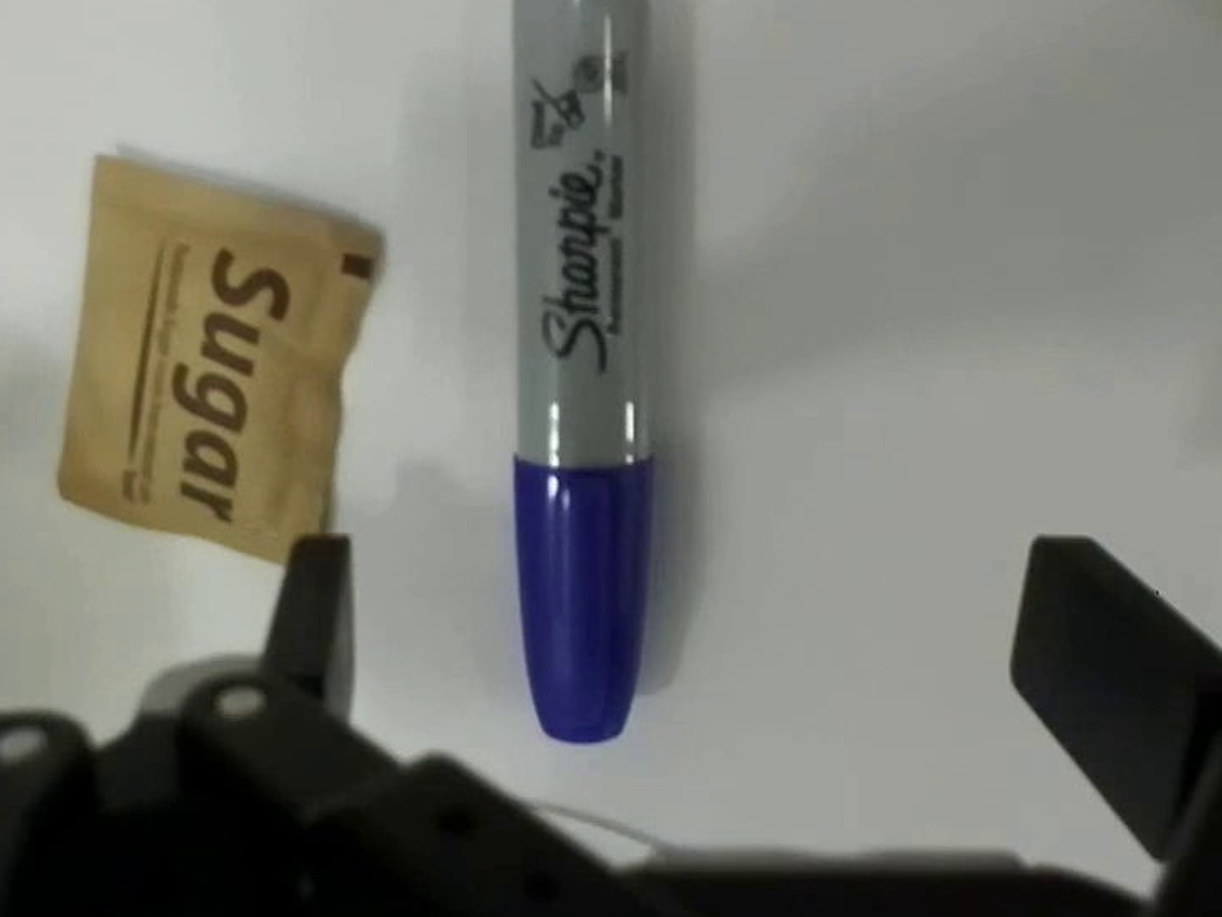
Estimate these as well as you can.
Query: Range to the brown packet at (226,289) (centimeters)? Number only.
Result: 19.6
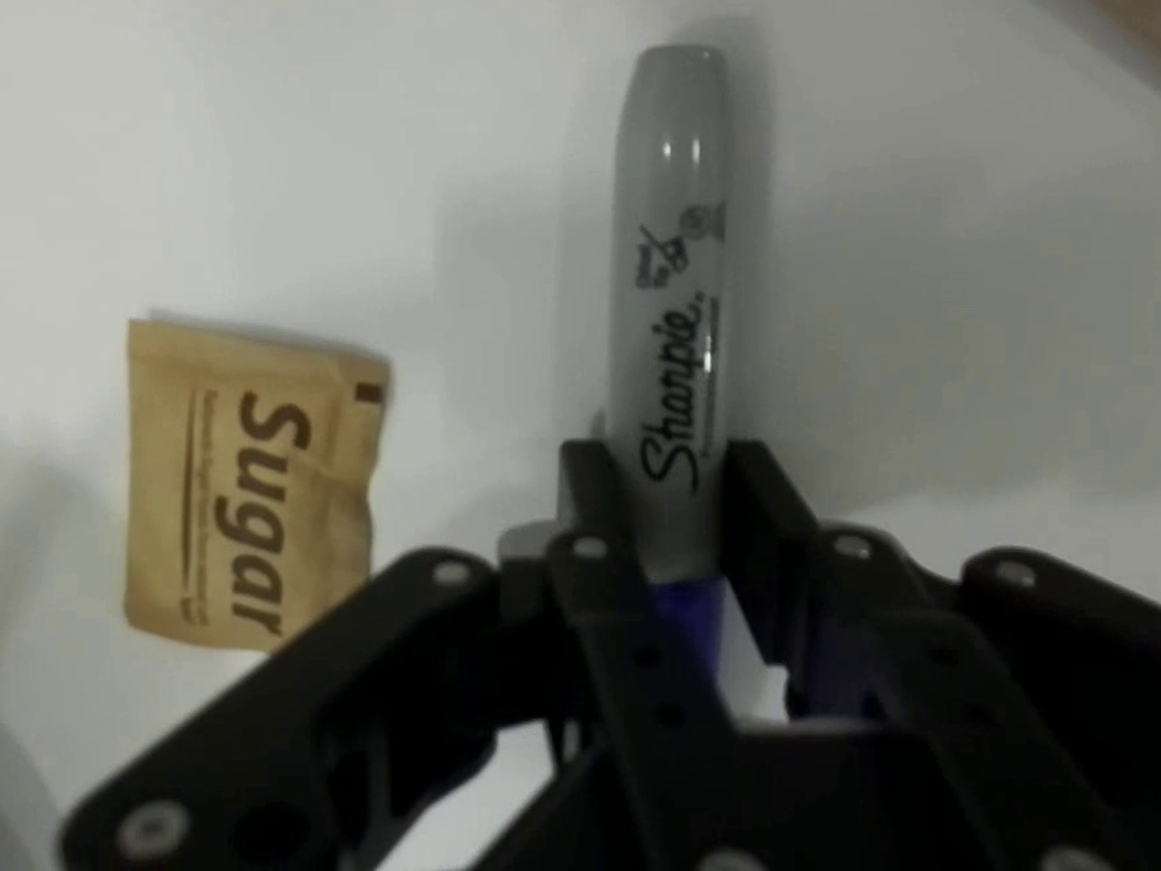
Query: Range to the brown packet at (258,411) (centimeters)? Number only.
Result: 16.9
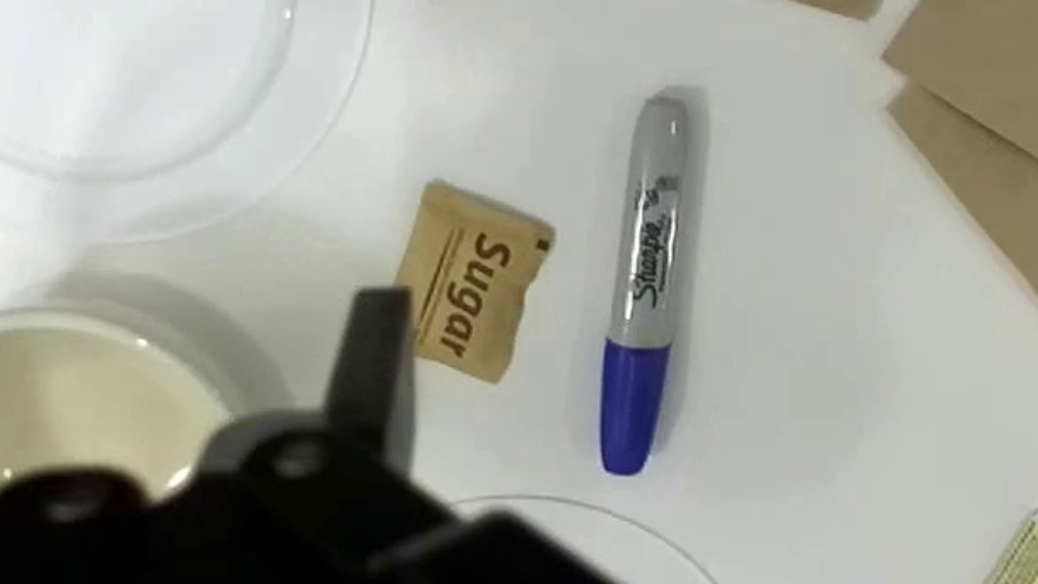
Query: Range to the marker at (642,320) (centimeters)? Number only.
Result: 42.1
